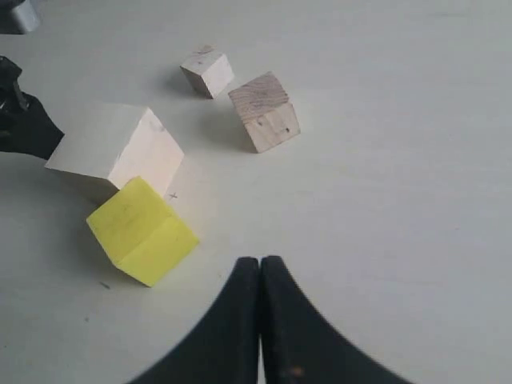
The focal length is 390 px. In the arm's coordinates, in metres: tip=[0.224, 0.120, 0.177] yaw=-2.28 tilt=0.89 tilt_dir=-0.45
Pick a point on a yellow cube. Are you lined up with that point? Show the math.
Yellow cube: at (141, 234)
Spot straight below the gripper: (331, 350)
Offset right in the picture ≈ -0.138 m
Offset up in the picture ≈ 0.083 m
Picture right, in the arm's axes = (cos(yaw), sin(yaw)) = (cos(-2.28), sin(-2.28)) = (-0.651, -0.759)
Picture up, in the arm's axes = (-sin(yaw), cos(yaw)) = (0.759, -0.651)
Move = offset right * picture right + offset up * picture up = -0.138 * (-0.651, -0.759) + 0.083 * (0.759, -0.651) = (0.153, 0.051) m
New position = tip + move = (0.224, 0.120) + (0.153, 0.051) = (0.377, 0.171) m
Distance to move = sqrt(0.153^2 + 0.051^2) = 0.161 m
Lined up (within 0.02 m)? 0.161 >= 0.02, so no
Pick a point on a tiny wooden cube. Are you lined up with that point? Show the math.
Tiny wooden cube: at (264, 107)
Spot straight below the gripper: (331, 350)
Offset right in the picture ≈ -0.040 m
Offset up in the picture ≈ 0.204 m
Picture right, in the arm's axes = (cos(yaw), sin(yaw)) = (cos(-2.28), sin(-2.28)) = (-0.651, -0.759)
Picture up, in the arm's axes = (-sin(yaw), cos(yaw)) = (0.759, -0.651)
Move = offset right * picture right + offset up * picture up = -0.040 * (-0.651, -0.759) + 0.204 * (0.759, -0.651) = (0.181, -0.102) m
New position = tip + move = (0.224, 0.120) + (0.181, -0.102) = (0.405, 0.018) m
Distance to move = sqrt(0.181^2 + (-0.102)^2) = 0.208 m
Lined up (within 0.02 m)? 0.208 >= 0.02, so no
